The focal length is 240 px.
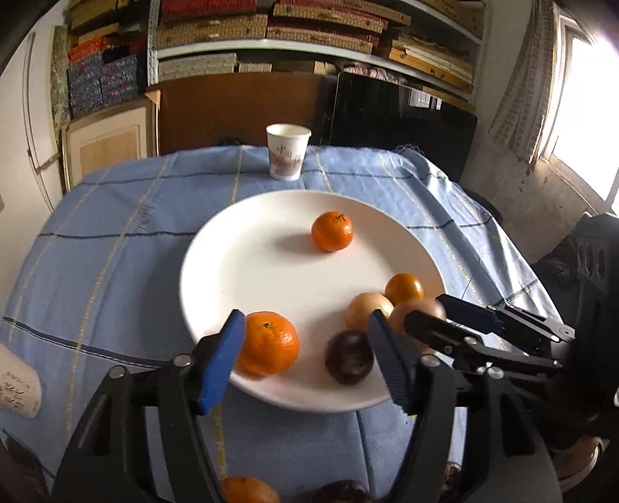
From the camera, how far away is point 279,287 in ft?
0.747

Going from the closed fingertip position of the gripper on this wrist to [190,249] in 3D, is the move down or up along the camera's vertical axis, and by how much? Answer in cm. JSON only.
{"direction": "up", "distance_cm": 4.0}

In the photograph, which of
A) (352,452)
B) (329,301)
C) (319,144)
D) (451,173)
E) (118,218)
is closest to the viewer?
(352,452)

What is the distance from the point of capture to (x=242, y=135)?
40.87 inches

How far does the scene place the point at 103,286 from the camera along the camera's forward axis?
0.195 metres

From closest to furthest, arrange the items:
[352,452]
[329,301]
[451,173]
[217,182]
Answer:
[352,452] → [329,301] → [217,182] → [451,173]

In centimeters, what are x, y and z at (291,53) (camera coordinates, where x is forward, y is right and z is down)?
(88.5, -7.2, -102.1)

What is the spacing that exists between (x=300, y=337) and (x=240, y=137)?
1117 mm

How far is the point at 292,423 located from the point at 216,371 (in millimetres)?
111

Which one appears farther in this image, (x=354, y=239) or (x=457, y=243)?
(x=457, y=243)

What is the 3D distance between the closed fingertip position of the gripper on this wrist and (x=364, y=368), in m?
0.062

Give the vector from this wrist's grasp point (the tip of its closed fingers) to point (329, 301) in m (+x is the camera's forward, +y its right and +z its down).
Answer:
(0.093, 0.023, 0.010)

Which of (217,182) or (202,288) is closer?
(202,288)

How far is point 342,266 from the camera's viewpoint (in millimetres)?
258

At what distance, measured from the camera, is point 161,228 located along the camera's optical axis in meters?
0.271

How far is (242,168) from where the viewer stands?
402mm

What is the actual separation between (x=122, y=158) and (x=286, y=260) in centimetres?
116.8

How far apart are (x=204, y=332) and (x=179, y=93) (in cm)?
118.1

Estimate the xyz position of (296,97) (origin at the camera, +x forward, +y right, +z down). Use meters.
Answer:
(0.971, -0.048, -0.764)

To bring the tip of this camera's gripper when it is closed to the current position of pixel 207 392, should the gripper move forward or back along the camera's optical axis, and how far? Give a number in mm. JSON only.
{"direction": "back", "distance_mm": 66}

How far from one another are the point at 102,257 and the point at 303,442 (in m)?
0.302

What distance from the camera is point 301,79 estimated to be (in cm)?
91.6

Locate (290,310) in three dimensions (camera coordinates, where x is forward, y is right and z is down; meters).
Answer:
(0.211, -0.014, 0.050)

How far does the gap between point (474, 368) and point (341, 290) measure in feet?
0.518

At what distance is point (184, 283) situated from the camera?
0.584ft

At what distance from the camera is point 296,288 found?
230mm

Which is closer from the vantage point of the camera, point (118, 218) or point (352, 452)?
point (352, 452)
